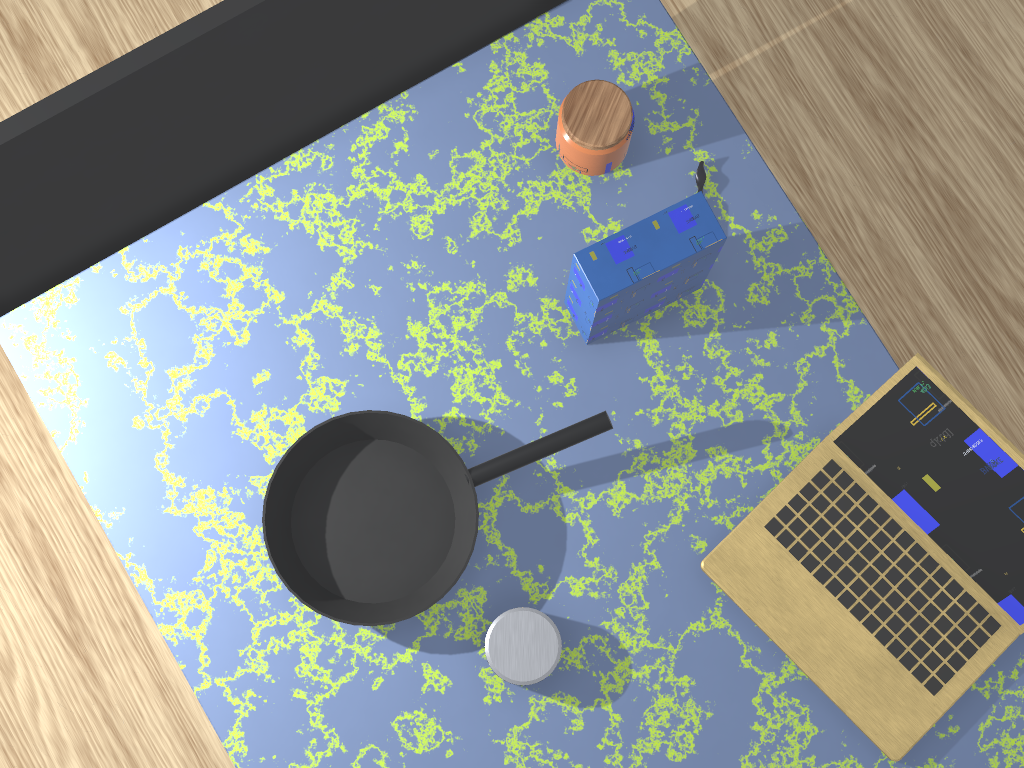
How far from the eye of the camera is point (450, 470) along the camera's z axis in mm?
1876

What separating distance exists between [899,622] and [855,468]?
17.8 centimetres

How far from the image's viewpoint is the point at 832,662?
1852mm

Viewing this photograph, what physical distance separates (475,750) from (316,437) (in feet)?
1.28

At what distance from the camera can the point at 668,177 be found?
1.97 metres

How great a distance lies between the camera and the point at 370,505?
74.22 inches

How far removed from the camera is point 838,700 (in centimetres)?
184.5

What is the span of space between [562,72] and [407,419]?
0.47 metres

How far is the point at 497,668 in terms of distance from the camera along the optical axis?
1.82m

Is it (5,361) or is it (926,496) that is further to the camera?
(5,361)

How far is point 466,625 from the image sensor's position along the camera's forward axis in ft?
6.12

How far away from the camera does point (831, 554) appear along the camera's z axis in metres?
1.87

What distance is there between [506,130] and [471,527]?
47.8 centimetres

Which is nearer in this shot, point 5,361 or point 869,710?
point 869,710

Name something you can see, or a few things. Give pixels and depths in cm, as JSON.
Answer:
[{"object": "can", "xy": [523, 646], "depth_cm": 182.8}, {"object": "laptop", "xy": [889, 557], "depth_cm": 187.3}]

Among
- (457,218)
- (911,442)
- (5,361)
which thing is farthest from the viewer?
(5,361)

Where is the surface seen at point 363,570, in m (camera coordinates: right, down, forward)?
(-0.167, 0.210, 1.872)

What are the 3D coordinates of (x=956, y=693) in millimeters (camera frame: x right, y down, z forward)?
(494, 344, 1848)
